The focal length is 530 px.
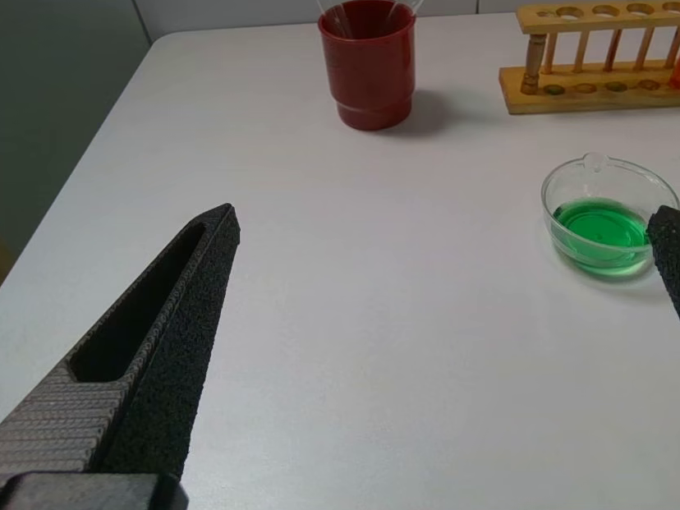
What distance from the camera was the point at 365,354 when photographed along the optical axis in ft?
1.076

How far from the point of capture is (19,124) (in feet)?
2.684

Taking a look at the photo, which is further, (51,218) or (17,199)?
(17,199)

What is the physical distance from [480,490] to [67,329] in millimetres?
282

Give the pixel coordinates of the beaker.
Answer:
(606, 211)

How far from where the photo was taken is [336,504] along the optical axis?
0.901 feet

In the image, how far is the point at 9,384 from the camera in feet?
1.158

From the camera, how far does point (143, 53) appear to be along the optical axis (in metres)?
0.700

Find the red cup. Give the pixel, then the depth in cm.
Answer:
[367, 60], 42.3 cm

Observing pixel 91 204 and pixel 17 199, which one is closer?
pixel 91 204

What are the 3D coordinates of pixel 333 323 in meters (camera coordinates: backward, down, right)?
(-0.346, 0.044, -0.003)

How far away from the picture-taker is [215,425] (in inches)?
12.33

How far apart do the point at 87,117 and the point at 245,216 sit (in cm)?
49.8

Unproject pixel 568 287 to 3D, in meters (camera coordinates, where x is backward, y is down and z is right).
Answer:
(-0.337, 0.022, 0.152)

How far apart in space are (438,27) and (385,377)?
44.1 centimetres

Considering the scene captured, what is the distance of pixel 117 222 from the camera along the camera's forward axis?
438mm

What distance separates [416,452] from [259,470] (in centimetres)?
8.5

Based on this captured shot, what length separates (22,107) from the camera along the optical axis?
2.598ft

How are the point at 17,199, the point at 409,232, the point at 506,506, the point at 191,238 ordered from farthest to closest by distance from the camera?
1. the point at 17,199
2. the point at 409,232
3. the point at 506,506
4. the point at 191,238
